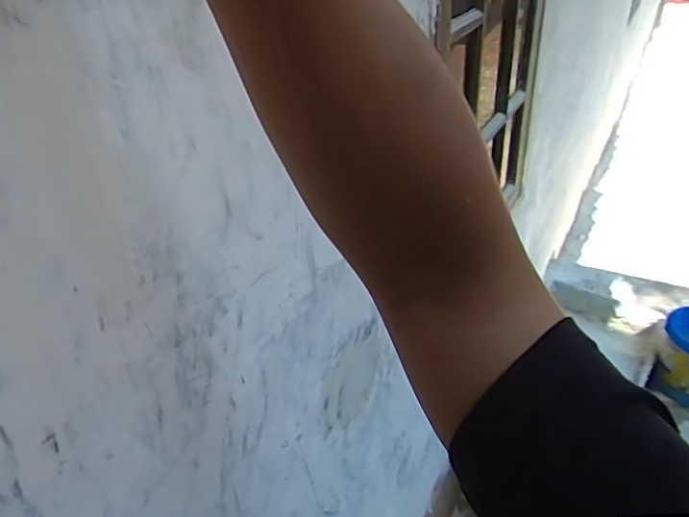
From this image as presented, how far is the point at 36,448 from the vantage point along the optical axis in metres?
0.312

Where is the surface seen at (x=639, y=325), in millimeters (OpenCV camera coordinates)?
(766, 174, 1448)

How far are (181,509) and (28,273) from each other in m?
0.265

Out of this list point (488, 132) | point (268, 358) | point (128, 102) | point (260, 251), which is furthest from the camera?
point (488, 132)

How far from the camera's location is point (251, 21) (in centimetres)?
19.9

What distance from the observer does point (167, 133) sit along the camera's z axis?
345mm

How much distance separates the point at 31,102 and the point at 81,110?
0.090 ft

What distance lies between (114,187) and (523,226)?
1.514 metres

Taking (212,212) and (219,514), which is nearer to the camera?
(212,212)

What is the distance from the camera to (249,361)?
492 mm

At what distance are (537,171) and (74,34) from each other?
1.577 metres

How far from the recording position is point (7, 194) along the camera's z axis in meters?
0.264

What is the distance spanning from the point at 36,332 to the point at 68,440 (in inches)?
3.19

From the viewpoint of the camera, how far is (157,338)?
379 millimetres

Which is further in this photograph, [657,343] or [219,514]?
[657,343]

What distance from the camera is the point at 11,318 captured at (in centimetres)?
27.9

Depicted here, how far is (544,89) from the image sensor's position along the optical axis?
167.1 centimetres

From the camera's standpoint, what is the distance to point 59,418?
322mm

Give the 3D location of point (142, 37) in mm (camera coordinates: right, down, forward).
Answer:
(-116, -127, 311)

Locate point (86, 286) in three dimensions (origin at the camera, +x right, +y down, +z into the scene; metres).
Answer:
(-0.151, 0.017, 0.316)

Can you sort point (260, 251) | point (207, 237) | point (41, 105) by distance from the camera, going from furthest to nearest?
point (260, 251), point (207, 237), point (41, 105)

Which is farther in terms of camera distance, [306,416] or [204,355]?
[306,416]

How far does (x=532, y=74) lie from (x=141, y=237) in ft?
3.751
